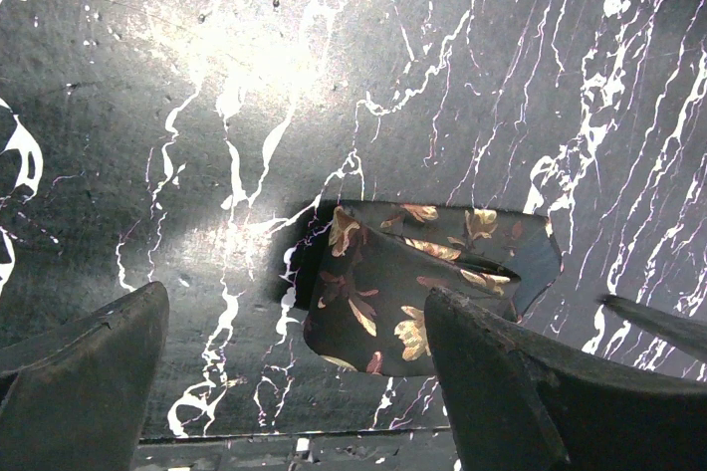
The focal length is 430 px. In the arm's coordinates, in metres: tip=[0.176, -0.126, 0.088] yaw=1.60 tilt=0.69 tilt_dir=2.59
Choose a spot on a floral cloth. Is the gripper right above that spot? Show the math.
Floral cloth: pixel (404, 248)
Where the gripper would land: (234, 234)
Offset right in the image ≈ 0.060 m
Offset up in the image ≈ 0.002 m
Image right, in the arm's axes = (cos(yaw), sin(yaw)) = (cos(1.60), sin(1.60)) = (-0.029, 1.000)
Image up, in the arm's axes = (-sin(yaw), cos(yaw)) = (-1.000, -0.029)
Move = offset right * image right + offset up * image up = 0.060 * (-0.029, 1.000) + 0.002 * (-1.000, -0.029) = (-0.004, 0.060) m
New position = tip + move = (0.176, -0.126) + (-0.004, 0.060) = (0.172, -0.066) m
Length of the move = sqrt((-0.004)^2 + 0.060^2) = 0.060 m
Lined up (within 0.02 m)? 0.060 >= 0.02, so no
